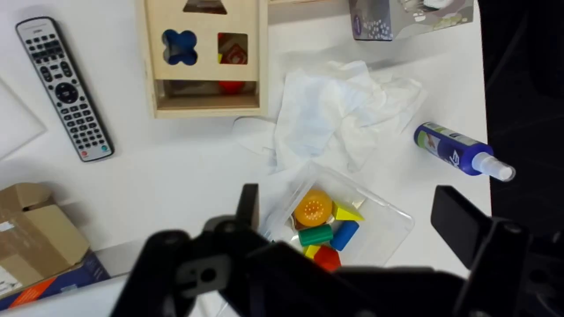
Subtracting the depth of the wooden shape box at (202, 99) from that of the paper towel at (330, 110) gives 8.5 centimeters.
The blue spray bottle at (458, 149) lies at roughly 47.7 centimeters from the camera.
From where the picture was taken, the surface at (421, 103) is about 57.6 centimeters away.
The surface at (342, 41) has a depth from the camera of 51.8 centimeters.
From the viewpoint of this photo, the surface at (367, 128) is 55.4 centimeters away.
